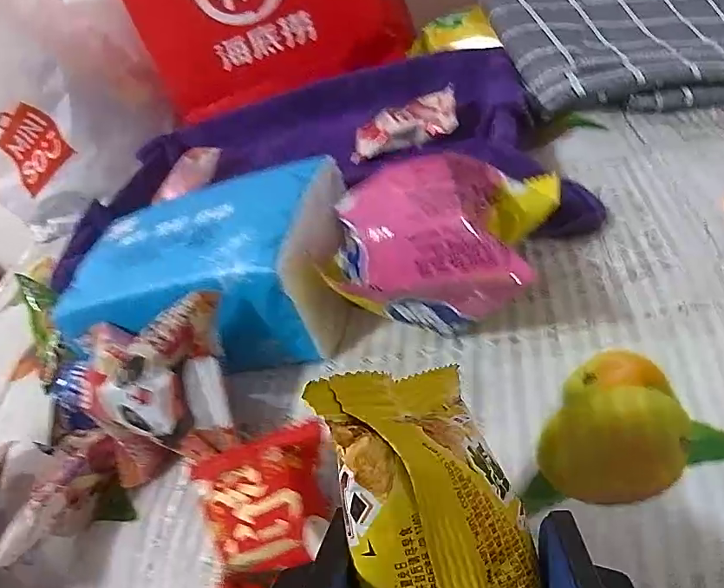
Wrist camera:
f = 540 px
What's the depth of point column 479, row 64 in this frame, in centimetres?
37.9
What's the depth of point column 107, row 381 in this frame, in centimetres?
19.4
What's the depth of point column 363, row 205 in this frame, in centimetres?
20.2
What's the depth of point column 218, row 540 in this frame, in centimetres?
15.3
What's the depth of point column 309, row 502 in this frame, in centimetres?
15.6
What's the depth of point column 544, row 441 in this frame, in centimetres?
16.6
